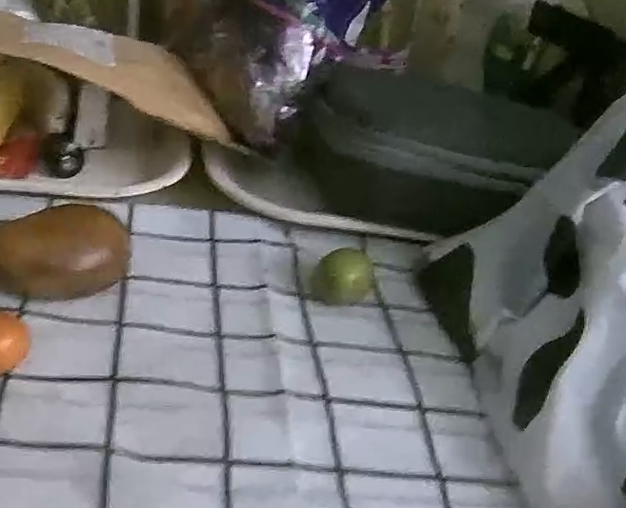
Pixel [327, 61] lies at roughly 46.2 centimeters from the camera.
Pixel [108, 343] lies at roughly 30.8 centimeters from the camera.
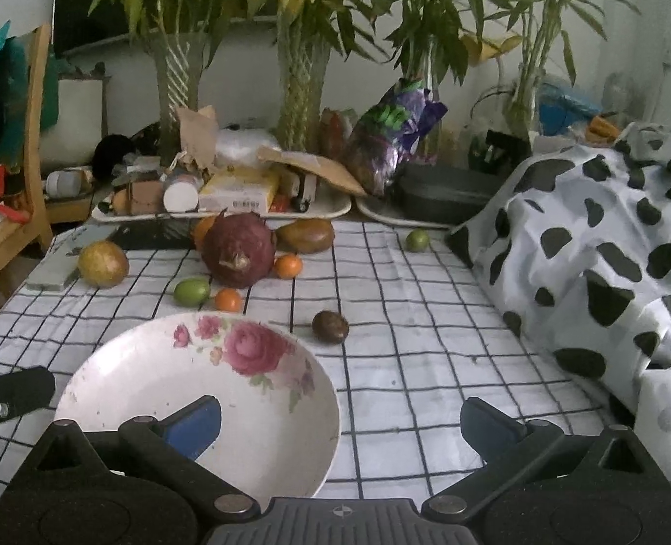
Pixel [349, 326] lies at roughly 34.2 centimeters from the camera.
Pixel [432, 103] lies at roughly 54.3 centimeters from the camera.
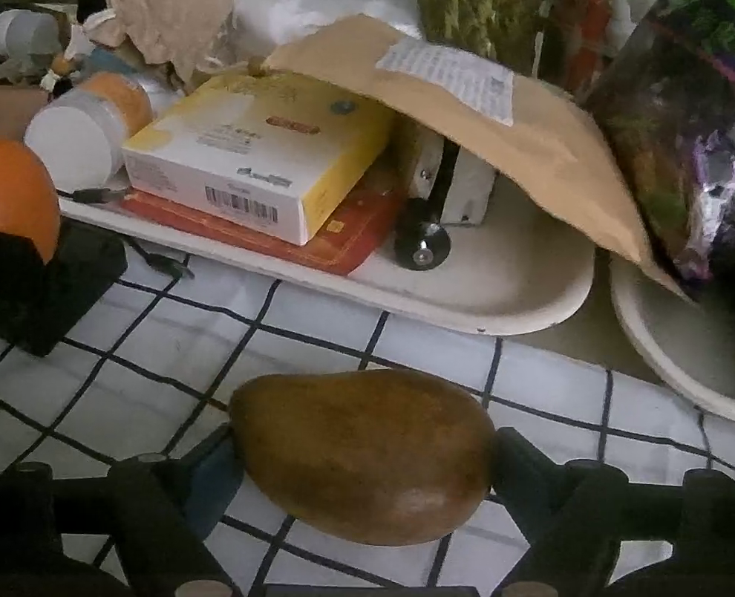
Pixel [491, 24] lies at roughly 28.4 centimeters from the camera.
Pixel [473, 289] lies at roughly 23.5 centimeters from the camera.
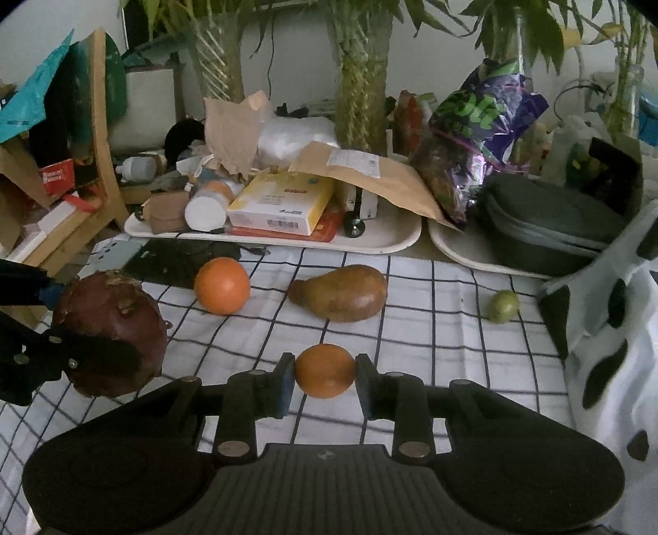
Pixel [288, 319] lies at roughly 27.3 centimeters from the camera.
Pixel [302, 157] lies at roughly 32.4 centimeters from the camera.
